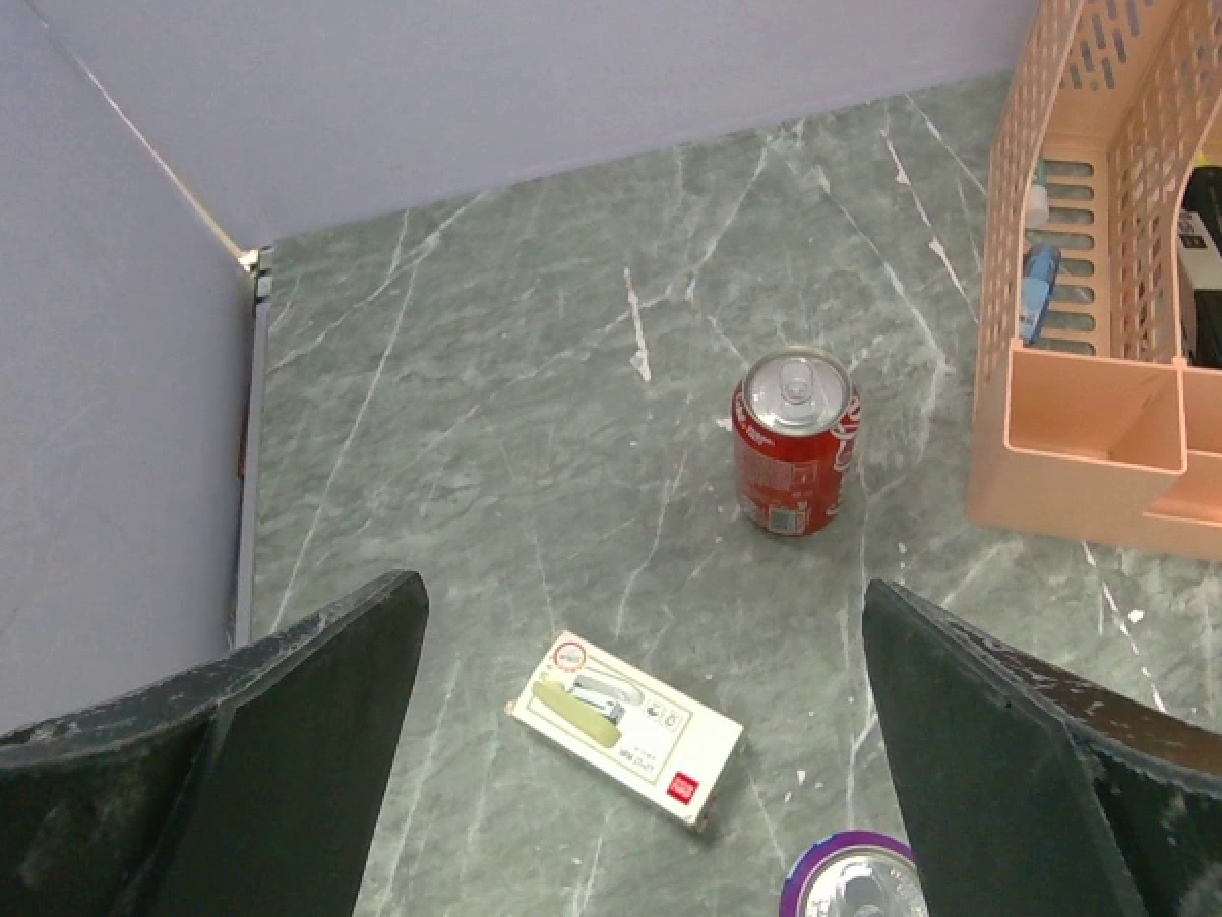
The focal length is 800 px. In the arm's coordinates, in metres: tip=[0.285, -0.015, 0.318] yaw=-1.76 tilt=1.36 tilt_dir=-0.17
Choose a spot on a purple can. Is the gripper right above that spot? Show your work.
Purple can: at (850, 913)
Where the gripper would land: (719, 797)
Offset right in the image ~ 0.050 m
Offset up in the image ~ -0.053 m
Image right, in the arm's axes = (cos(yaw), sin(yaw)) = (cos(-1.76), sin(-1.76)) = (-0.188, -0.982)
Image up, in the arm's axes = (-sin(yaw), cos(yaw)) = (0.982, -0.188)
Move = offset right * image right + offset up * image up = 0.050 * (-0.188, -0.982) + (-0.053) * (0.982, -0.188) = (-0.061, -0.039) m
Goal = tip + move = (0.285, -0.015) + (-0.061, -0.039) = (0.224, -0.054) m
Length of the move = sqrt((-0.061)**2 + (-0.039)**2) = 0.072 m
Lined up (within 0.02 m)? 0.072 >= 0.02, so no
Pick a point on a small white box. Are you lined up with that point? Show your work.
Small white box: at (602, 710)
Where the gripper would land: (719, 797)
Offset right in the image ~ -0.058 m
Offset up in the image ~ 0.040 m
Image right, in the arm's axes = (cos(yaw), sin(yaw)) = (cos(-1.76), sin(-1.76)) = (-0.188, -0.982)
Image up, in the arm's axes = (-sin(yaw), cos(yaw)) = (0.982, -0.188)
Move = offset right * image right + offset up * image up = -0.058 * (-0.188, -0.982) + 0.040 * (0.982, -0.188) = (0.050, 0.049) m
Goal = tip + move = (0.285, -0.015) + (0.050, 0.049) = (0.335, 0.034) m
Length of the move = sqrt(0.050**2 + 0.049**2) = 0.070 m
Lined up (within 0.02 m)? 0.070 >= 0.02, so no
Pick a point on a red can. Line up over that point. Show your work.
Red can: at (798, 407)
Where the gripper would land: (719, 797)
Offset right in the image ~ 0.047 m
Offset up in the image ~ 0.167 m
Image right, in the arm's axes = (cos(yaw), sin(yaw)) = (cos(-1.76), sin(-1.76)) = (-0.188, -0.982)
Image up, in the arm's axes = (-sin(yaw), cos(yaw)) = (0.982, -0.188)
Move = offset right * image right + offset up * image up = 0.047 * (-0.188, -0.982) + 0.167 * (0.982, -0.188) = (0.155, -0.078) m
Goal = tip + move = (0.285, -0.015) + (0.155, -0.078) = (0.440, -0.093) m
Length of the move = sqrt(0.155**2 + (-0.078)**2) = 0.174 m
Lined up before the move (within 0.02 m)? 0.174 >= 0.02, so no
